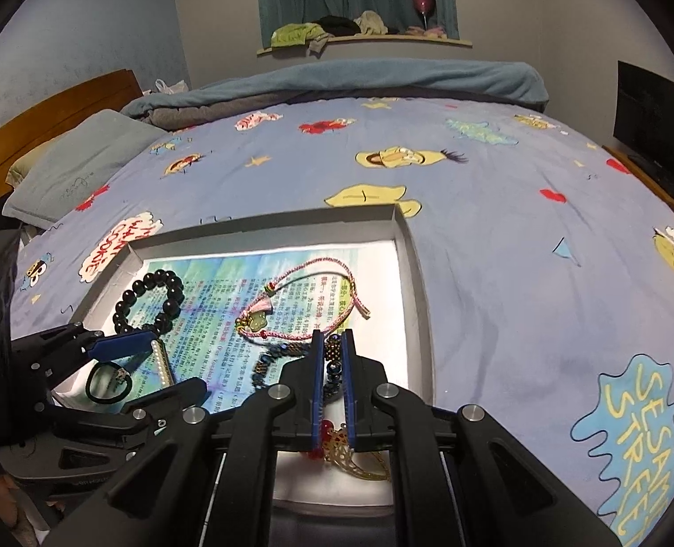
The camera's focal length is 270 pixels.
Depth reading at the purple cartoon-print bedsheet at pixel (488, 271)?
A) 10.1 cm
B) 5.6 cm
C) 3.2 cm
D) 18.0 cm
D
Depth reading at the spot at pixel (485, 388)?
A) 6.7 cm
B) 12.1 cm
B
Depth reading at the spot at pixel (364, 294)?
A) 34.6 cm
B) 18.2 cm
B
